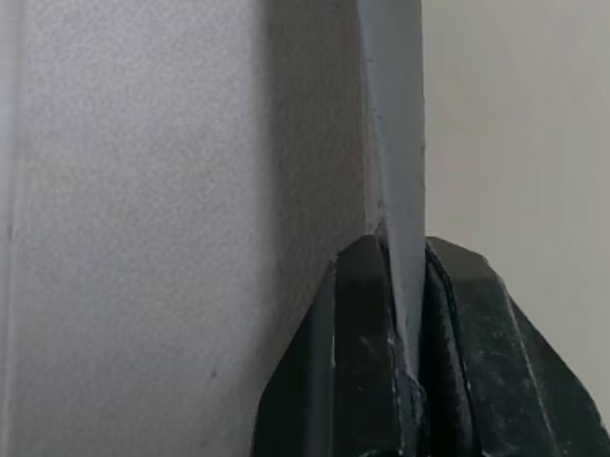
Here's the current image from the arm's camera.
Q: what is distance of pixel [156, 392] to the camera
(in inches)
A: roughly 3.6 inches
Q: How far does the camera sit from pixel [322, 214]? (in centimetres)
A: roughly 9.7 centimetres
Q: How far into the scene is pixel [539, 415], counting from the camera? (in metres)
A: roughly 0.061 metres
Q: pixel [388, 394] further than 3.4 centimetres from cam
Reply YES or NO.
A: YES
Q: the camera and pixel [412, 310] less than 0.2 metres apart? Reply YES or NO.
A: YES
